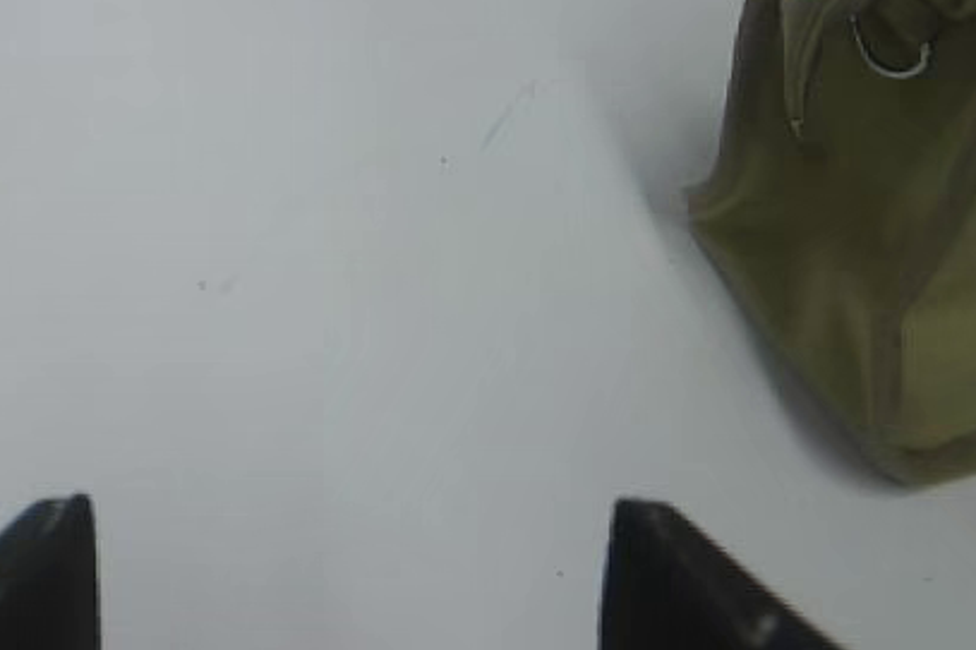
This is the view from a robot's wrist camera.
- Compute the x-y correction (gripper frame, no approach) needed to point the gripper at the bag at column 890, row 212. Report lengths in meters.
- Right 0.184 meters, then down 0.048 meters.
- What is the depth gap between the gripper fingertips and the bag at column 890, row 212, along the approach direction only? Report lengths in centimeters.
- 27.8 centimeters.
